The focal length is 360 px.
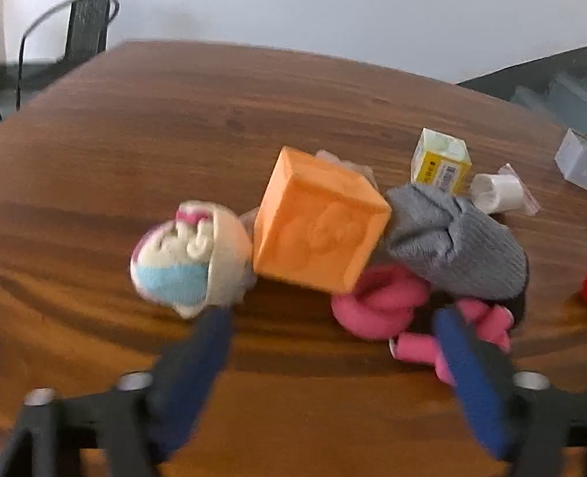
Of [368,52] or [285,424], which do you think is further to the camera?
[368,52]

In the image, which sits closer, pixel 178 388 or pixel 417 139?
pixel 178 388

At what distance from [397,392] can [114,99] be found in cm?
43.2

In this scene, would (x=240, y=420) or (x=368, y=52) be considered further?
(x=368, y=52)

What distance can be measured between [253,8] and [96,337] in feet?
6.080

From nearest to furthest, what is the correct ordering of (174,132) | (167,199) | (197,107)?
(167,199) → (174,132) → (197,107)

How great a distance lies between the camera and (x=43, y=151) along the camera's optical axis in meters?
0.288

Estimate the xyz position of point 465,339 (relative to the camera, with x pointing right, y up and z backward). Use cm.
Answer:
(4.7, -2.9, -8.8)

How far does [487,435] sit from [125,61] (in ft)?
2.062

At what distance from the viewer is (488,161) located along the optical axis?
0.388 meters

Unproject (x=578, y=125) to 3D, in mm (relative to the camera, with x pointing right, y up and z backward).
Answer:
(1373, 536, -1256)

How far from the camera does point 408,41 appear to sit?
1.548 metres

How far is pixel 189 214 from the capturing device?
0.605 ft

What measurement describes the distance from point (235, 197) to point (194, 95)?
0.702 feet

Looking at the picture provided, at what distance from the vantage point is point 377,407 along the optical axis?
0.164 metres

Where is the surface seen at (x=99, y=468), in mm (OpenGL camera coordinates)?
(-92, -106, -121)

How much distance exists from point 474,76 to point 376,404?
1958 mm

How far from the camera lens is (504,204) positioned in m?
0.278

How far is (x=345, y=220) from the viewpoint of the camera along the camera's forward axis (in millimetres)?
167

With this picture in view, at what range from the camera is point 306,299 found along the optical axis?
211 millimetres

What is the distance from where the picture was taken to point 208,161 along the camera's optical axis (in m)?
0.305

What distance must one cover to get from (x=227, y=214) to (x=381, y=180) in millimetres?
178

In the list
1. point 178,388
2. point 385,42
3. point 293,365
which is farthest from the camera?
point 385,42
